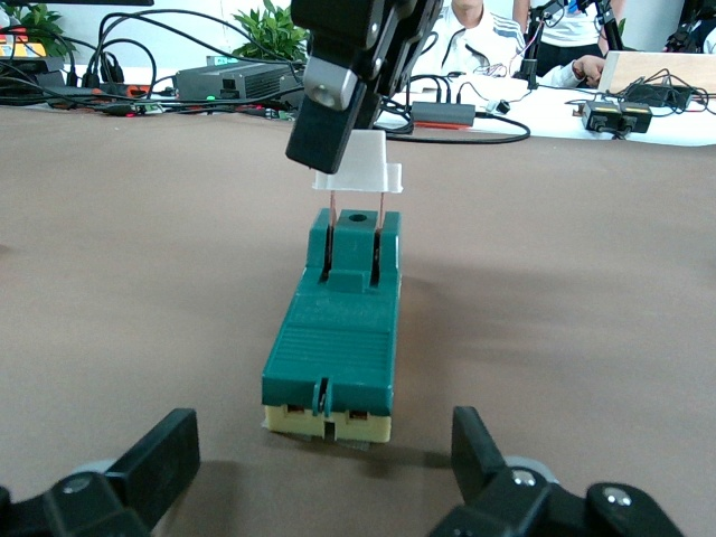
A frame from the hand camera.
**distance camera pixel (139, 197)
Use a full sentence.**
In this image, the depth of pixel (139, 197) is roughly 35.5 centimeters.

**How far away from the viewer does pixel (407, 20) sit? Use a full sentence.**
Pixel (407, 20) is at a depth of 19.8 centimeters.

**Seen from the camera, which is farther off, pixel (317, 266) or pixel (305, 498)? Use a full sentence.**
Seen from the camera, of pixel (317, 266) and pixel (305, 498) the further one is pixel (317, 266).

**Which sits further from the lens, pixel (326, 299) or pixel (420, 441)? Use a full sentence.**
Between pixel (420, 441) and pixel (326, 299), the one lying at greater depth is pixel (326, 299).

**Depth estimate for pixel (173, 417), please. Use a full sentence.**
Looking through the camera, pixel (173, 417) is about 14.1 centimeters away.

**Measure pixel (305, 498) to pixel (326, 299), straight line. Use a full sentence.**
Going straight from pixel (305, 498) to pixel (326, 299) covers 7.5 centimeters.

